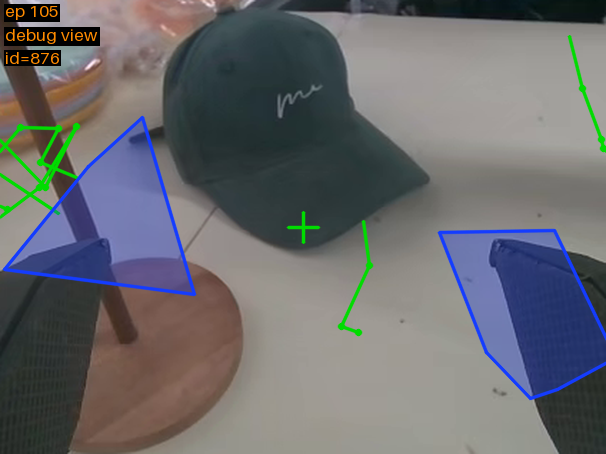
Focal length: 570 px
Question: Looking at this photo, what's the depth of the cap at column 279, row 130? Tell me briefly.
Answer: Estimated at 17.4 inches.

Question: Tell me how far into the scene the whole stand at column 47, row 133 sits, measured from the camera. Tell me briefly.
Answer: Close to 9.5 inches.

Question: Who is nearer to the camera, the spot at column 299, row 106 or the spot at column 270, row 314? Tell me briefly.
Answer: Pretty sure it's the spot at column 270, row 314.

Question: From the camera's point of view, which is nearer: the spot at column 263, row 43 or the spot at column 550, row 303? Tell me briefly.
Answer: The spot at column 550, row 303 is closer.

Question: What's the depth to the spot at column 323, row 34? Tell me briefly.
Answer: About 19.1 inches from the camera.

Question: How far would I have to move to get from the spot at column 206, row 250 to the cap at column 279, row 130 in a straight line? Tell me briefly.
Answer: Approximately 4.4 inches.

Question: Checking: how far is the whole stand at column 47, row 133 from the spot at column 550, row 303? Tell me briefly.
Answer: The distance is about 8.7 inches.

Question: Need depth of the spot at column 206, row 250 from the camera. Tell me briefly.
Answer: Maybe 16.2 inches.

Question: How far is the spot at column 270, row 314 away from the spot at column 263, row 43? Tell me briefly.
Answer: Around 8.6 inches, point to point.

